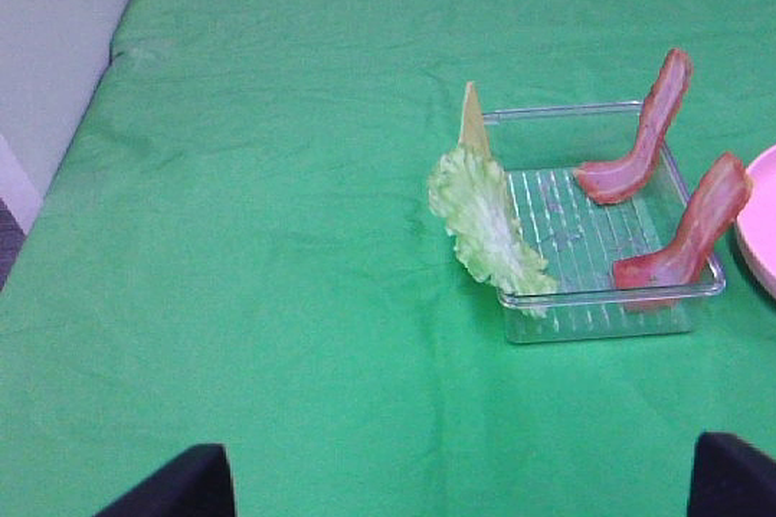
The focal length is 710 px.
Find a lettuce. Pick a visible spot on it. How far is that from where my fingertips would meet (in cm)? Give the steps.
Where the fingertips would meet: pixel (457, 487), depth ≈ 12.1 cm
Lettuce: pixel (468, 189), depth ≈ 43.8 cm
Forward = object depth - fingertip depth = 43.8 - 12.1 = 31.7 cm
Right of the fingertips ≈ 0.7 cm
Down from the fingertips ≈ -10.1 cm
Straight-line distance = √(forward² + right² + down²) = √(31.7² + 0.7² + (-10.1)²) = 33.3 cm
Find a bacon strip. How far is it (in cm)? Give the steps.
Position in the image: (609, 182)
Edges: (593, 198), (690, 76)
Span in pixels = √((690 - 593)² + (198 - 76)²) = 156 px
Physical span ≈ 10.7 cm
Distance from the camera = focal length × physical span / span in pixels = 710 × 10.7 / 156 = 48.7 cm
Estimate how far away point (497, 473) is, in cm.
39.1
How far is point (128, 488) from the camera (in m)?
0.390
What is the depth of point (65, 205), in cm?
54.6
